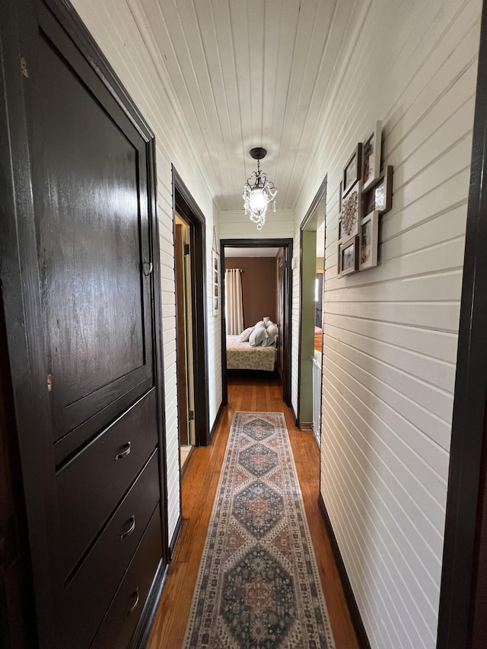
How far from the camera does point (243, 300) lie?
662 cm

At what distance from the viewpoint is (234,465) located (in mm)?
2266

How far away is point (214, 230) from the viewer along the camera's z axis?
9.81 ft

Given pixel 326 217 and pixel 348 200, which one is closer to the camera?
pixel 348 200

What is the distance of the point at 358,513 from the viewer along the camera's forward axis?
3.80 feet

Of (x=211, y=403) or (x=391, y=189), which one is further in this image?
(x=211, y=403)

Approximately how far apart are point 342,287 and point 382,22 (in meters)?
1.02

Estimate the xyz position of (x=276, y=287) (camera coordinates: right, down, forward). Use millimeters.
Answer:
(810, -894, 6352)

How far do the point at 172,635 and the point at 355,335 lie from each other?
1537 millimetres

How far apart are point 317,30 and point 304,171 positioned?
1.27 metres

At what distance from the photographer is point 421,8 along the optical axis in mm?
737

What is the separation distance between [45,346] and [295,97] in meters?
1.81

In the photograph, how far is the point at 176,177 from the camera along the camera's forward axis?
1599 millimetres

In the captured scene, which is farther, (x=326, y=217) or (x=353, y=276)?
(x=326, y=217)

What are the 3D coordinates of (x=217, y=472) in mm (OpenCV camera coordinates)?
(-220, 1241, 2172)

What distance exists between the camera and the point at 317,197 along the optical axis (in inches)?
77.5

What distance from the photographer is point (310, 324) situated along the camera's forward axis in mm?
2803

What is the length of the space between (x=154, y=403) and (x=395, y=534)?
1.04 metres

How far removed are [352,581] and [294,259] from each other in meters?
2.79

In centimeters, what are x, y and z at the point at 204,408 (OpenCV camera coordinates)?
(-38, 82, 252)

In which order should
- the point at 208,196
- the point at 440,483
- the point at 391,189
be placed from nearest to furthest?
the point at 440,483, the point at 391,189, the point at 208,196

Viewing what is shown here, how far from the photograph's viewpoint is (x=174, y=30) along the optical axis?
1115mm

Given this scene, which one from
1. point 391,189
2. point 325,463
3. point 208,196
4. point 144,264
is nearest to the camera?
point 391,189
